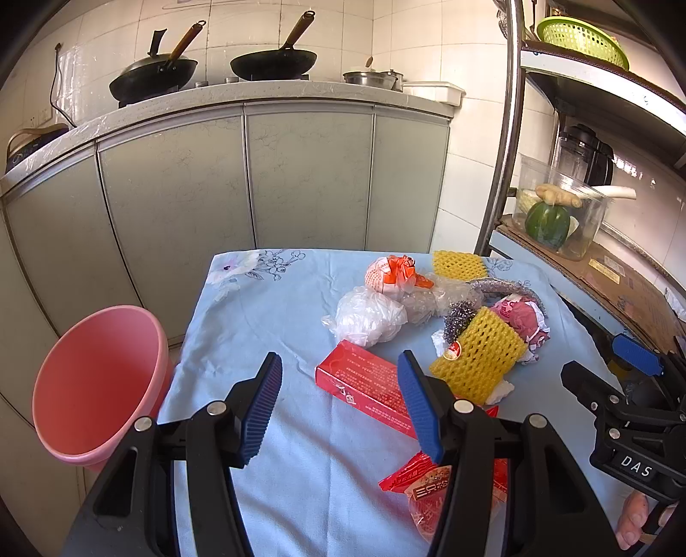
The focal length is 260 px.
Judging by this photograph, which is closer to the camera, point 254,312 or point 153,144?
point 254,312

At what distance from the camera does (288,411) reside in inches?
7.76

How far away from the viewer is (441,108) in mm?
756

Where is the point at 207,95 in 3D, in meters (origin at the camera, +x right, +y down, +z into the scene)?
(-0.312, -0.455, 0.430)

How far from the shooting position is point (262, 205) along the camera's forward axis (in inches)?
27.02

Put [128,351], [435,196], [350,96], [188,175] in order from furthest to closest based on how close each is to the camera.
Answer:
1. [435,196]
2. [350,96]
3. [188,175]
4. [128,351]

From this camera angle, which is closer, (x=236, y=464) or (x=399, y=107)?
(x=236, y=464)

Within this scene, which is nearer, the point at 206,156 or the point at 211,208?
the point at 206,156

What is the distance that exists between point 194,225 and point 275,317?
500mm

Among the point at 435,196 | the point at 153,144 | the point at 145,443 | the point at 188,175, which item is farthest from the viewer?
the point at 435,196

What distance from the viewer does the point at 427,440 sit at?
7.4 cm

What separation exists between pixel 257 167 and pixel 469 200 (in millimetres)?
782

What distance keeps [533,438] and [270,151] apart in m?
0.734

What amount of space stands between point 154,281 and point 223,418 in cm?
74.8

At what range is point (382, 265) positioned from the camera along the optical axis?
0.860 ft

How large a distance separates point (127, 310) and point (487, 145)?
1.085 metres

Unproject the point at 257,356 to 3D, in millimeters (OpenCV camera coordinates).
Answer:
(-80, 63, 241)

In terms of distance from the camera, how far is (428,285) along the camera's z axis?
27.8cm

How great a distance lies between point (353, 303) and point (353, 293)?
14mm

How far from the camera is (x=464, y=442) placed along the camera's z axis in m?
0.061

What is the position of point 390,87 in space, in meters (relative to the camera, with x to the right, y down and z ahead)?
(0.176, -0.723, 0.725)

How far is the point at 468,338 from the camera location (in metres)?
0.204

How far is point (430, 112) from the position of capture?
755mm
